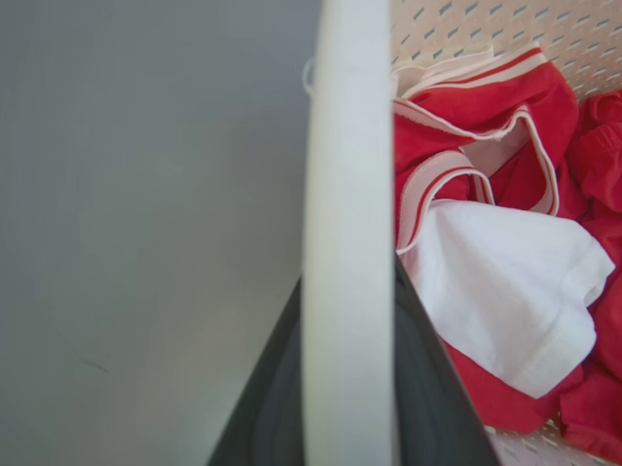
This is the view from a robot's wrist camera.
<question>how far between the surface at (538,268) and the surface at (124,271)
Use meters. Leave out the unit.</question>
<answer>0.214</answer>
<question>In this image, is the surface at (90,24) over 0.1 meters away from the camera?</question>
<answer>Yep</answer>
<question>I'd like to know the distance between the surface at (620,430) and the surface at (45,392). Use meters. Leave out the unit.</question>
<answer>0.292</answer>
